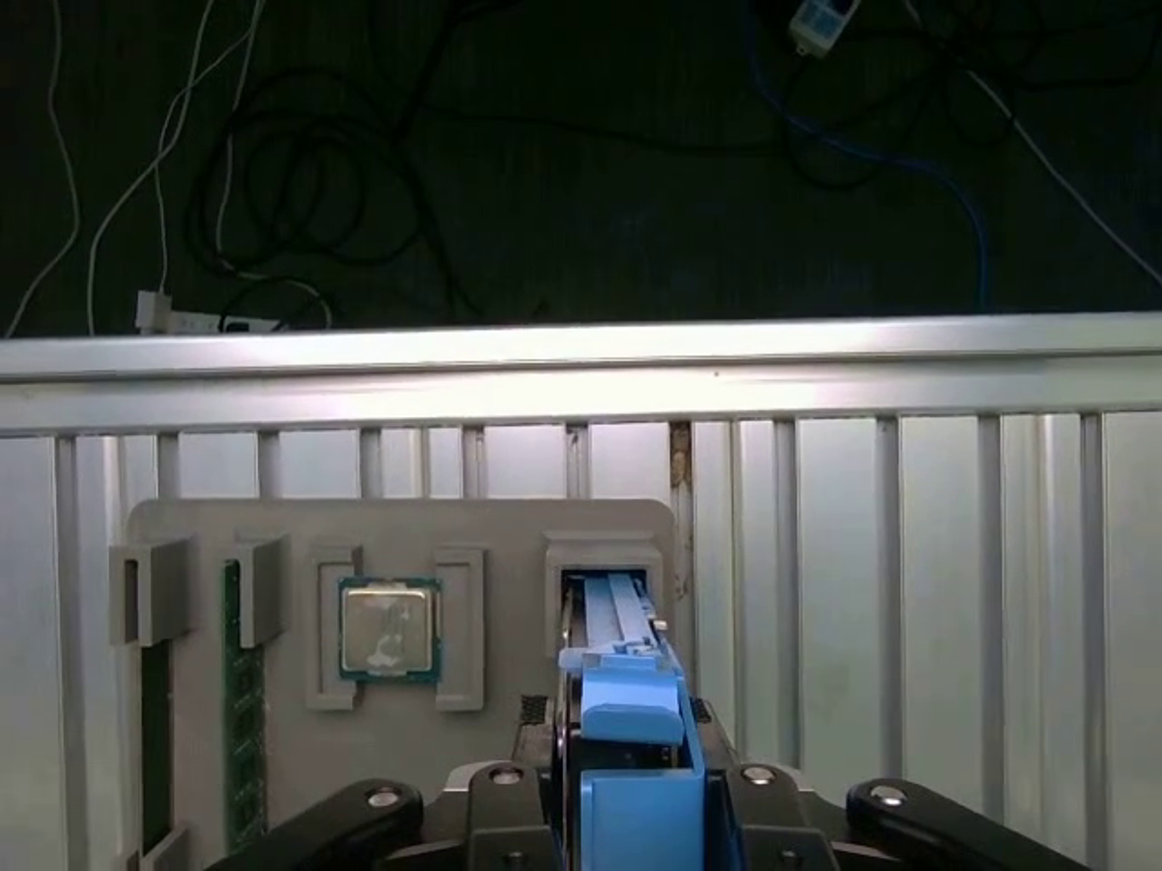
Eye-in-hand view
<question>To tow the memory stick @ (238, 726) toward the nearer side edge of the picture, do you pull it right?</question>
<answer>no</answer>
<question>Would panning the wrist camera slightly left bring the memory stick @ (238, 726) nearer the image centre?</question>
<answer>yes</answer>
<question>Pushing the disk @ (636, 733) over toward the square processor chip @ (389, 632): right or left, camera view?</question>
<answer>left</answer>
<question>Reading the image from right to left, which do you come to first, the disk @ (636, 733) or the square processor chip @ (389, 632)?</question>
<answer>the disk</answer>
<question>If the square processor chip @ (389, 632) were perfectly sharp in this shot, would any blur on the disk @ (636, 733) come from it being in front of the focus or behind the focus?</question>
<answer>in front of the focus</answer>
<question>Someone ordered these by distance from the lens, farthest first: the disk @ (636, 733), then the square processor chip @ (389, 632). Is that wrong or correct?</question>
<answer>wrong</answer>
